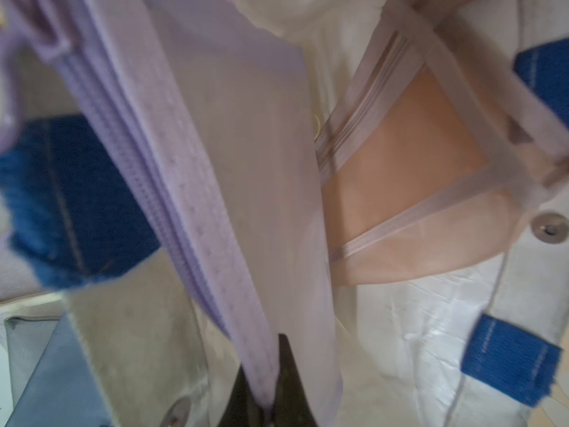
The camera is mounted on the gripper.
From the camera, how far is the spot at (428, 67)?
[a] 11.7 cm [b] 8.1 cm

[a] 11.7 cm

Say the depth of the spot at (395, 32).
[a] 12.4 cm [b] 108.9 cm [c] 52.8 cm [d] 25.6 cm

[a] 12.4 cm

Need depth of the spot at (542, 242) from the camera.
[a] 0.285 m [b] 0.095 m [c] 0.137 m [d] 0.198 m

[c] 0.137 m

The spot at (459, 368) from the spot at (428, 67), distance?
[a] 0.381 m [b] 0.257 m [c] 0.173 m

[c] 0.173 m

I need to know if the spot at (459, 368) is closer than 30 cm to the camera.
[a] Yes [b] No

[a] Yes

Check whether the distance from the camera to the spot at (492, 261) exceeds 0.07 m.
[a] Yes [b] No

[a] Yes

